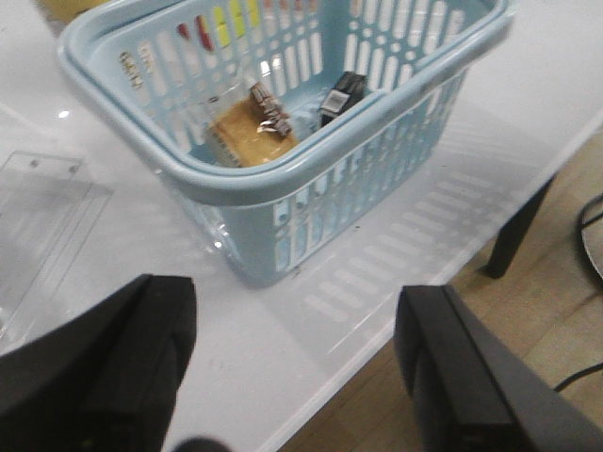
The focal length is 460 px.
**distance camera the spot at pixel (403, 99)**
Somewhere near 290 mm.

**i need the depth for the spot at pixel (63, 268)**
The spot at pixel (63, 268) sits about 432 mm away.

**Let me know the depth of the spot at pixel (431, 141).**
The spot at pixel (431, 141) sits about 452 mm away.

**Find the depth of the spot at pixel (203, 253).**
The spot at pixel (203, 253) sits about 438 mm away.

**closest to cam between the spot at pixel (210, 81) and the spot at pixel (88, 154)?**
The nearer one is the spot at pixel (210, 81).

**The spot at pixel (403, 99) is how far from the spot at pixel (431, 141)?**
Somewhere around 173 mm.

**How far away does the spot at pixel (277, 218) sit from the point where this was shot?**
It's 333 mm away.

